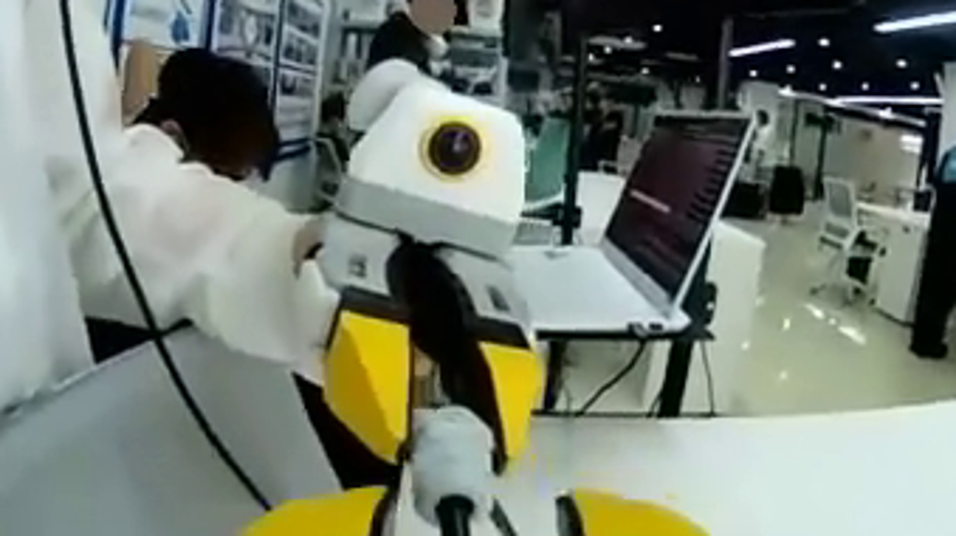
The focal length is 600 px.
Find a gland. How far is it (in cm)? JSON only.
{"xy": [449, 461], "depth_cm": 12.5}
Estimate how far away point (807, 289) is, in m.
4.07
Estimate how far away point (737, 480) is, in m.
0.56
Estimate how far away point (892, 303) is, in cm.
332.1
